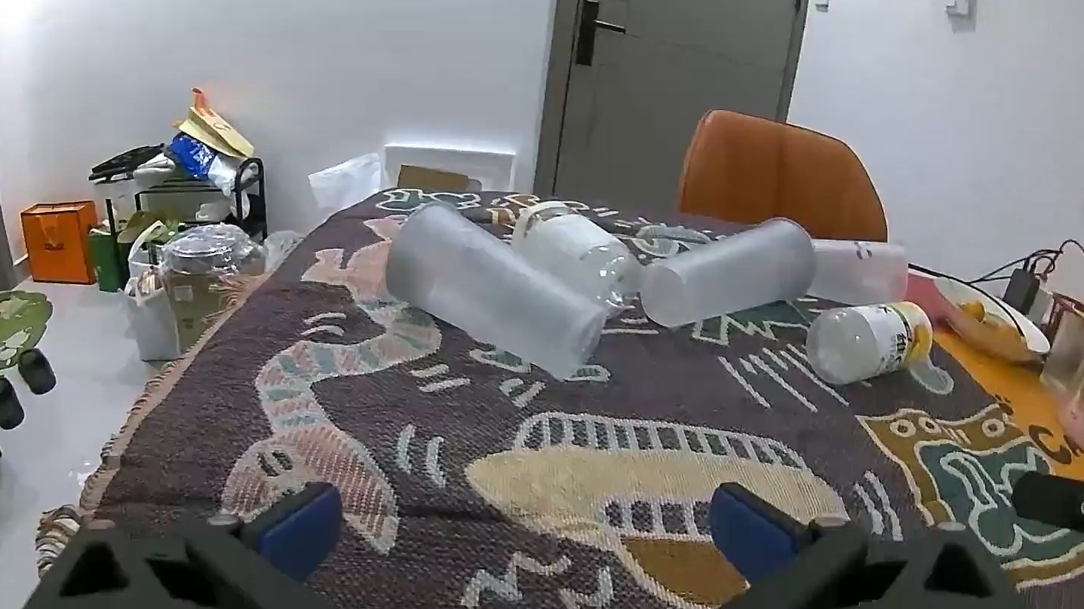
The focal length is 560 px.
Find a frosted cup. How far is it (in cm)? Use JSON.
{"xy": [448, 266], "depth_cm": 38.5}
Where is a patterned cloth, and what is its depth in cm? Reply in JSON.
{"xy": [511, 501], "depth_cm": 27.7}
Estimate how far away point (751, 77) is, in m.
1.705
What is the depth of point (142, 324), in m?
1.382
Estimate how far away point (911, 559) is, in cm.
7.1
